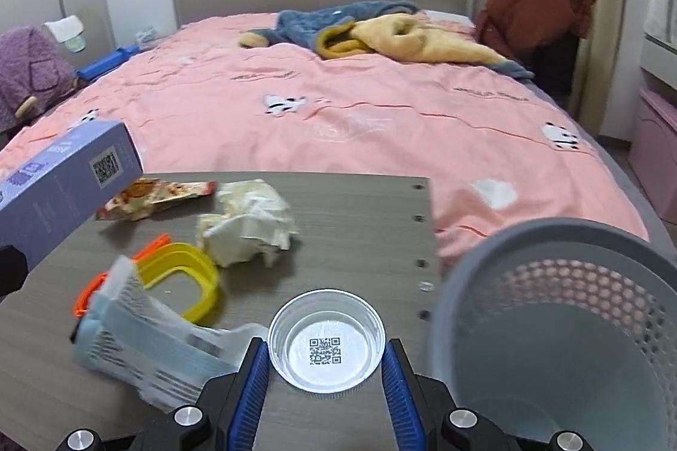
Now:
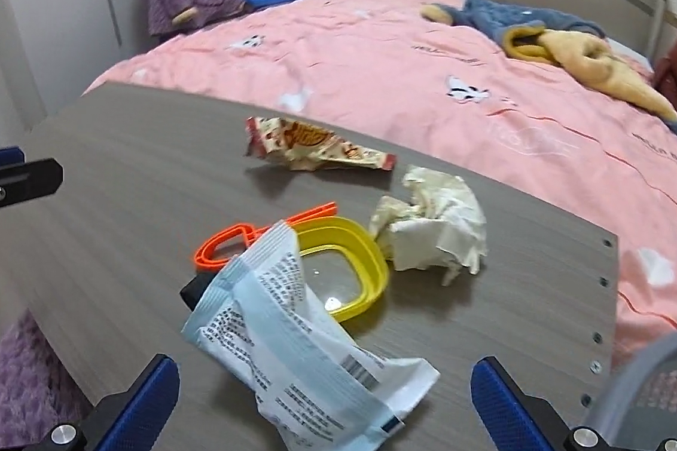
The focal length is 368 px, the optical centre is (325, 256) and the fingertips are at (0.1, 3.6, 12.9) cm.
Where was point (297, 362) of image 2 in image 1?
[154, 350]
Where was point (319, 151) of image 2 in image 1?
[150, 198]
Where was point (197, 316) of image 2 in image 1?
[81, 345]
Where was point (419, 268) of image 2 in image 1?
[242, 260]
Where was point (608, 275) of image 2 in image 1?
[422, 212]
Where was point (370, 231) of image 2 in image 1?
[198, 246]
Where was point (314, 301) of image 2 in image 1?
[161, 306]
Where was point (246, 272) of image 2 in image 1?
[106, 301]
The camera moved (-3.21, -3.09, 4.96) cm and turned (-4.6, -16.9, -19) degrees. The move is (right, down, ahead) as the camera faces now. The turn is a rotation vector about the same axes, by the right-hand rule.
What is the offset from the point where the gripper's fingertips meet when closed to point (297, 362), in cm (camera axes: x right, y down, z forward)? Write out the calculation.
Match in image 1: (154, 350)
Lens distortion: noticeable, but triangulation still works here
Corrected for the turn = (154, 350) rotated by (4.6, 16.9, 19) degrees = (259, 275)
Parallax in y = 275 - 362 = -87 px
Pixels from centre = 275 - 256 = 19 px
Depth = (focal length · move down - pixels from centre · move ahead) / parallax = (368 · (-3.09) - 19 · 4.96) / (-87) = (-1137.12 - 94.24) / (-87) = -1231.36 / (-87) = 14.2 cm
Right of the camera = (x - centre x) · depth / focal length = (297 - 325) · 14.2 / 368 = -1.1 cm
Down from the camera = (y - centre y) · depth / focal length = (362 - 256) · 14.2 / 368 = 4.1 cm
From the fingertips = (right, down, depth) - fingertips = (-1.1, 4.1, 14.2) - (0.1, 3.6, 12.9) = (-1.2, 0.5, 1.3) cm
Between the fingers? maybe
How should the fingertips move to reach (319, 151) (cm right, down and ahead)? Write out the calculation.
Match in image 1: (150, 198)
Lens distortion: too large to triangulate
Estimated depth ≈ 28.4 cm
Right of the camera ≈ -0.5 cm
Down from the camera ≈ -8.3 cm
From the fingertips = (right, down, depth) - fingertips = (-0.5, -8.3, 28.4) - (0.1, 3.6, 12.9) = (-0.6, -11.9, 15.5) cm
Between the fingers? no
